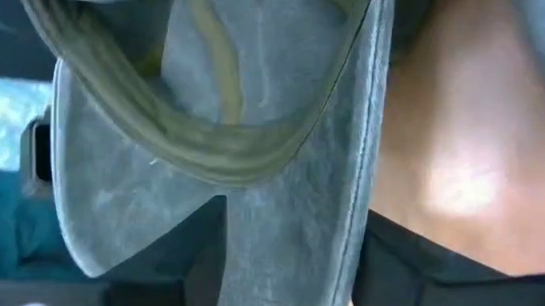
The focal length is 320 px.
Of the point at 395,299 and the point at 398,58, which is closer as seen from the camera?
the point at 395,299

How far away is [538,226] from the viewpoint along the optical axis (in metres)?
0.092

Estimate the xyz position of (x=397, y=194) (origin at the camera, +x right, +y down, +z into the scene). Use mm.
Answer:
(43, 14, 115)

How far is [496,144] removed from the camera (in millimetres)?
100

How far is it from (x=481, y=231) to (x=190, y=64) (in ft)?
0.384

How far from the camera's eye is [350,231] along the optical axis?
0.080 m

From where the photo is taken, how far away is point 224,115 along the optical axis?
0.118 meters

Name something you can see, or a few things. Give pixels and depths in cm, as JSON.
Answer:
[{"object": "brim", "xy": [270, 183], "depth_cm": 9.5}]

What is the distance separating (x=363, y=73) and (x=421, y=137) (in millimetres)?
48

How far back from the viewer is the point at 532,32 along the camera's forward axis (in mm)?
97

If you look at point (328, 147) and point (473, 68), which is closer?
point (328, 147)

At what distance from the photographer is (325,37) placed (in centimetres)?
10.4

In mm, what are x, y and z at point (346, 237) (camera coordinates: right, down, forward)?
(18, 21, 81)

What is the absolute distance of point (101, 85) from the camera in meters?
0.117

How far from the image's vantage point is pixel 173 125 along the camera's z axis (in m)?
0.117

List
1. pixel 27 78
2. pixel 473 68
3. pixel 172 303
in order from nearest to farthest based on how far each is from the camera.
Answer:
pixel 172 303, pixel 473 68, pixel 27 78

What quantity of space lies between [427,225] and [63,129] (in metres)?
0.136
